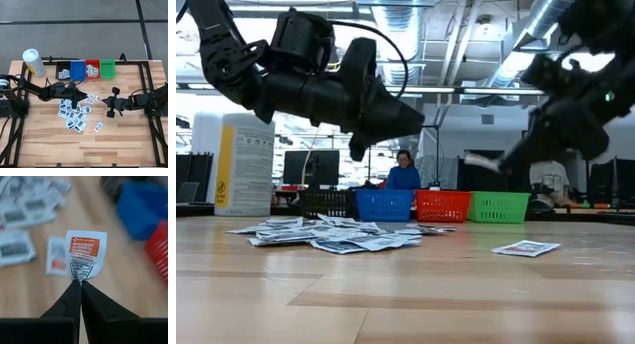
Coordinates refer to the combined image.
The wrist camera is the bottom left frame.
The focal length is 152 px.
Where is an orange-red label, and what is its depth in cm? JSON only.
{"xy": [84, 246], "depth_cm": 11.0}
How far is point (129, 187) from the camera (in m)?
0.293
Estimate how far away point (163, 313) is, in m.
0.222
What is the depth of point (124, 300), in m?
0.214
